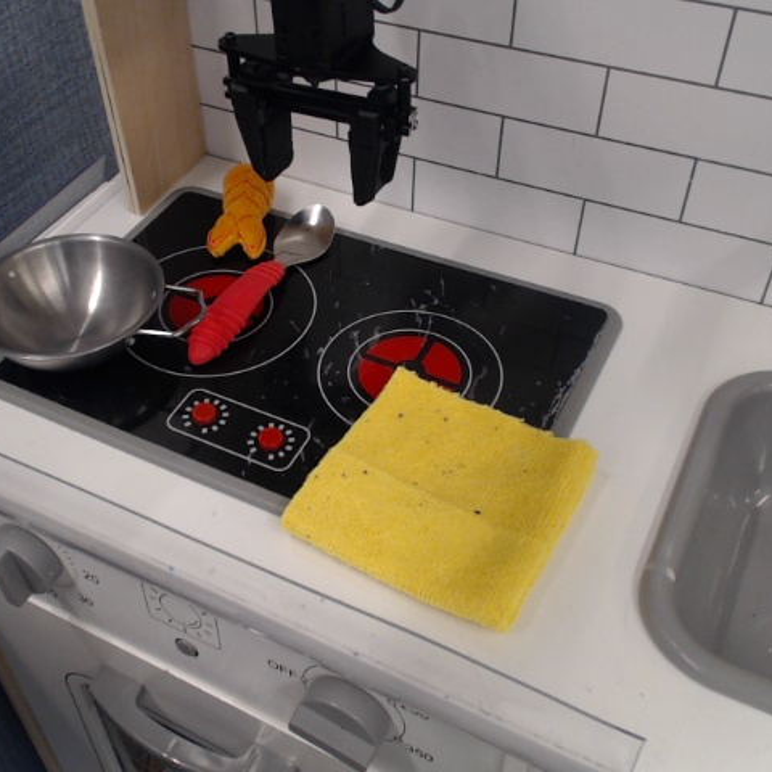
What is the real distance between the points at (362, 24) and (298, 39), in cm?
3.7
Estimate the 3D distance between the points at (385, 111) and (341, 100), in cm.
2.6
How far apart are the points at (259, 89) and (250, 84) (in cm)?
0.5
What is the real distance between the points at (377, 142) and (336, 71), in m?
0.036
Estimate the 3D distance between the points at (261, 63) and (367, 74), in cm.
6.5
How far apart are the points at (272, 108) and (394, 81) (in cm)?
7.8
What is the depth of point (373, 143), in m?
0.447
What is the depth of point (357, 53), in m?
0.450
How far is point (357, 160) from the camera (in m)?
0.458
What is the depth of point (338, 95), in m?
0.460
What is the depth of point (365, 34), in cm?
46.0
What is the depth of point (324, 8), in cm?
42.0
